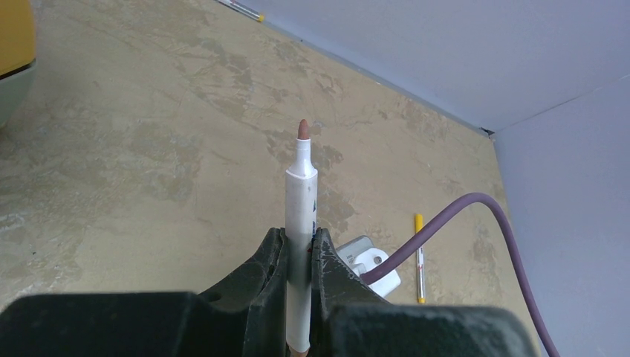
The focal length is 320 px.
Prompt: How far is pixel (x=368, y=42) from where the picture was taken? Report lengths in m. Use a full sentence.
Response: The distance between the lens and pixel (x=368, y=42) is 0.567 meters.

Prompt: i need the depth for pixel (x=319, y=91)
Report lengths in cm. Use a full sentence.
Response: Looking through the camera, pixel (x=319, y=91) is about 50.9 centimeters away.

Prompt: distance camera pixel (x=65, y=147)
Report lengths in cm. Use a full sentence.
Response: The range from the camera to pixel (x=65, y=147) is 29.2 centimeters.

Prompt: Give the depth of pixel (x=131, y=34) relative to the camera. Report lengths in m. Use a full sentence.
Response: Pixel (x=131, y=34) sits 0.362 meters from the camera.

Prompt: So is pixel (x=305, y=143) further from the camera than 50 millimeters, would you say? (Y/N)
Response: Y.

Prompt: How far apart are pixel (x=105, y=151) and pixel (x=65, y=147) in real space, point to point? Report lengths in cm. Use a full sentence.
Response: Between pixel (x=105, y=151) and pixel (x=65, y=147), the distance is 3.1 centimeters.

